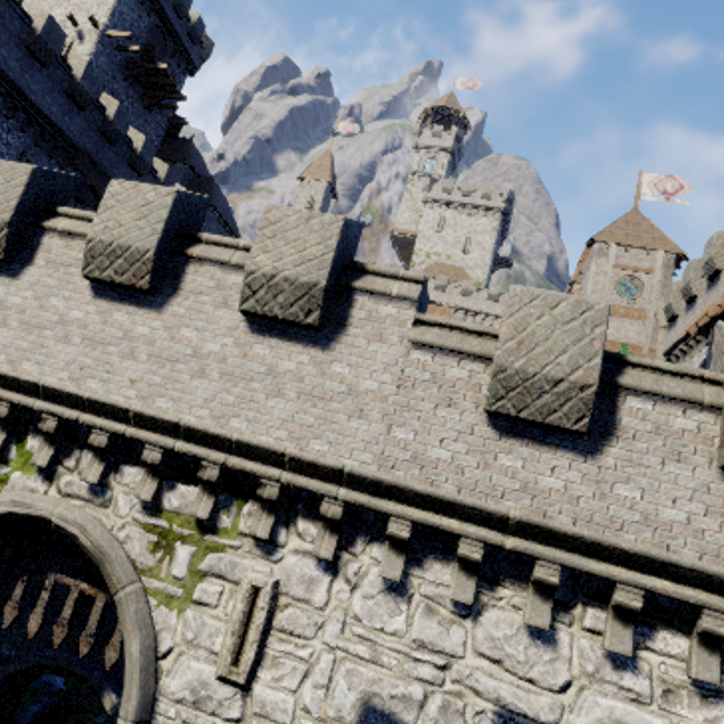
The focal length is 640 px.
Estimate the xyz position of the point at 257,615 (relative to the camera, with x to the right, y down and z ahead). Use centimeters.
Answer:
(-153, 361, 941)

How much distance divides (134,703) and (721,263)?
94.2ft

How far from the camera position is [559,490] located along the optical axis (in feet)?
29.5

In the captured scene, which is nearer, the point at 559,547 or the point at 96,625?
the point at 559,547

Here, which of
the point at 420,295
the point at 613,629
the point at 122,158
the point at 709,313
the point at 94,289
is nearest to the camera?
the point at 613,629

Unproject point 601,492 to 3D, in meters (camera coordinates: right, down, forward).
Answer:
(3.15, 1.69, 8.90)

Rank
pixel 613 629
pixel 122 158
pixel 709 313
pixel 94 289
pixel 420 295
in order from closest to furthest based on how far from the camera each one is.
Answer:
pixel 613 629, pixel 420 295, pixel 94 289, pixel 709 313, pixel 122 158

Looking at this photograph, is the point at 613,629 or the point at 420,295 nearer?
the point at 613,629

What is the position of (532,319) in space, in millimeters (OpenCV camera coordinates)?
(2348, -633, 9077)

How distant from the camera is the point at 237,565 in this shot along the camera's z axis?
975 cm

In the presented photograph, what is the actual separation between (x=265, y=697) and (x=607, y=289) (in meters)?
47.2

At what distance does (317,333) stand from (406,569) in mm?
3698

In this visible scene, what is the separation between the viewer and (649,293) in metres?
50.5

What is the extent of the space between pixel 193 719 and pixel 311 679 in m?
1.79

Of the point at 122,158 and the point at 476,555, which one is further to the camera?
the point at 122,158

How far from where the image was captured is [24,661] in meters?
12.1

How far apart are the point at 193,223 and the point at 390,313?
4129 millimetres

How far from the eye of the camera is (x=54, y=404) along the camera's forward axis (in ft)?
34.3

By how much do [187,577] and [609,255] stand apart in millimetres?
48371

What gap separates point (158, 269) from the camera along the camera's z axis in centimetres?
1041

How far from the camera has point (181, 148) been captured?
153 ft

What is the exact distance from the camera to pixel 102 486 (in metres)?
10.4

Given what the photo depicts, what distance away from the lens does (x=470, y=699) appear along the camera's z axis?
29.4 feet
